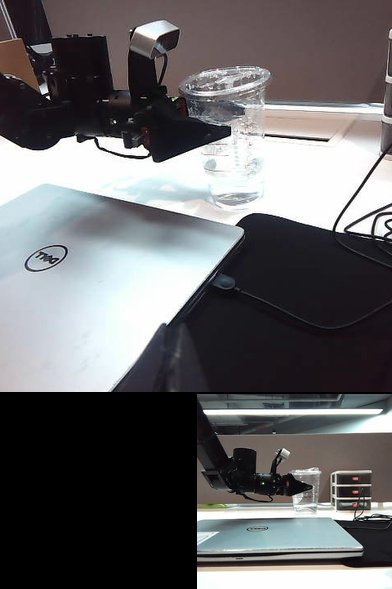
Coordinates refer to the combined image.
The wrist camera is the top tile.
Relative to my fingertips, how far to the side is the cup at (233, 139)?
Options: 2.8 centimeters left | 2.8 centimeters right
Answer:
2.8 centimeters right
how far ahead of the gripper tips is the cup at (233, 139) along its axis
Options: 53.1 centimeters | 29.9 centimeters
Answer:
29.9 centimeters
